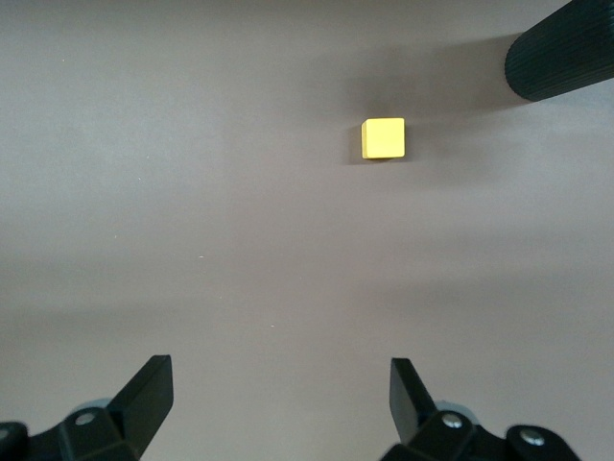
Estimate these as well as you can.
In the wrist camera frame, the gripper points at the yellow block by going up.
The lateral move that lines the hand up with the yellow block is 10.8 centimeters to the right.
Counting only the direction the gripper points, the yellow block is ahead of the jaw tips by 33.3 centimeters.
Relative to where the gripper currently aims, the black ribbed cylinder lies 28.8 centimeters to the right and 22.2 centimeters up.
The forward offset of the black ribbed cylinder from the gripper's fingertips along the gripper's axis is 25.9 centimeters.
